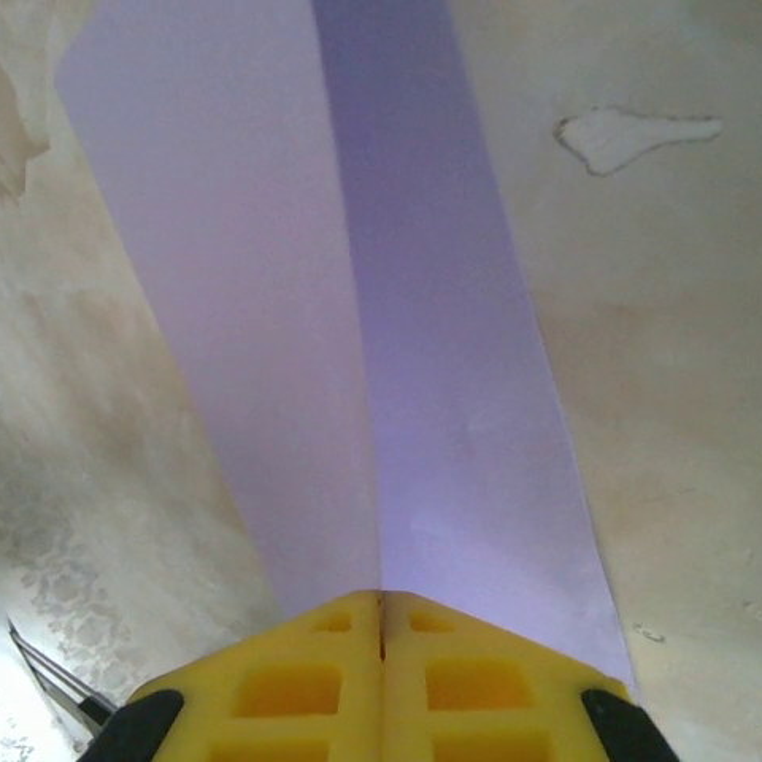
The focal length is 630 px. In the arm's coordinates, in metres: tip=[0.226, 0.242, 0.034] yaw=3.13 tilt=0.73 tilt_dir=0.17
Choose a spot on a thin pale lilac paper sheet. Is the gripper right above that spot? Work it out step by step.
Thin pale lilac paper sheet: pixel (200, 110)
Spot straight below the gripper: (469, 534)
Error right in the image ≈ -0.060 m
Error up in the image ≈ 0.062 m
Image right, in the arm's axes = (cos(yaw), sin(yaw)) = (cos(3.13), sin(3.13)) = (-1.000, 0.012)
Image up, in the arm's axes = (-sin(yaw), cos(yaw)) = (-0.012, -1.000)
Move = error right · image right + error up · image up = -0.060 · (-1.000, 0.012) + 0.062 · (-0.012, -1.000) = (0.059, -0.063) m
Target = tip + move = (0.226, 0.242) + (0.059, -0.063) = (0.285, 0.179) m
Distance to move = √(0.059² + (-0.063)²) = 0.086 m
Lined up (within 0.02 m)? 0.086 ≥ 0.02, so no
